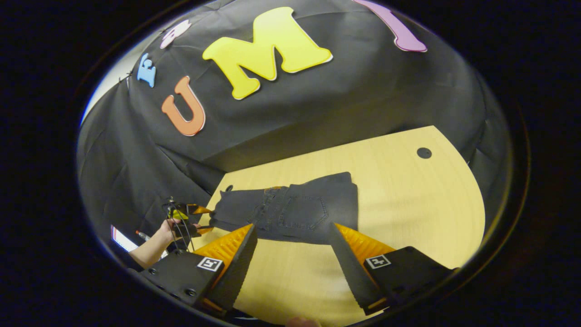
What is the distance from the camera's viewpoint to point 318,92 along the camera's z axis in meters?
0.407

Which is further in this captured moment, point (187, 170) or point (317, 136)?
point (187, 170)

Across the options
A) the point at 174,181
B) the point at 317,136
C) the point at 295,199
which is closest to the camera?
the point at 295,199

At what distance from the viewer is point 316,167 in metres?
0.555

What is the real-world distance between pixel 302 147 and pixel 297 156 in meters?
0.067

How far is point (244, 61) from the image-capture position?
1.195 feet

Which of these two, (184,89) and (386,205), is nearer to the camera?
(386,205)

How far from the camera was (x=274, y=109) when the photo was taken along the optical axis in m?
0.487

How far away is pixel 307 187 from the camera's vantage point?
43.8 cm

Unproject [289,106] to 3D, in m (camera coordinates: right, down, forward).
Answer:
(-0.007, -0.240, 0.467)

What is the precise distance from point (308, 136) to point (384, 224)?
441mm

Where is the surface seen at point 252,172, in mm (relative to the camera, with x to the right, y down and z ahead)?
(-214, 32, 774)

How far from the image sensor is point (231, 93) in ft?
1.542

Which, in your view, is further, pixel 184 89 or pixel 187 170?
pixel 187 170

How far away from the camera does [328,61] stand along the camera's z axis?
320mm

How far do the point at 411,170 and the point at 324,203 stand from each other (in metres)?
0.288

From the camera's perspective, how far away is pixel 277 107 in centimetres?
47.9

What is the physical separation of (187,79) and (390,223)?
0.955 m

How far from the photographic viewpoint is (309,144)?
0.605 metres

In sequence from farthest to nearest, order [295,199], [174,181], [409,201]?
[174,181] → [295,199] → [409,201]

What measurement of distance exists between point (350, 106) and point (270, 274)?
24.88 inches

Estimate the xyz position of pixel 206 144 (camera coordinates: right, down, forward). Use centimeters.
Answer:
(-46.0, -13.8, 69.0)

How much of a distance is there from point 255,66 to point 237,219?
621 millimetres
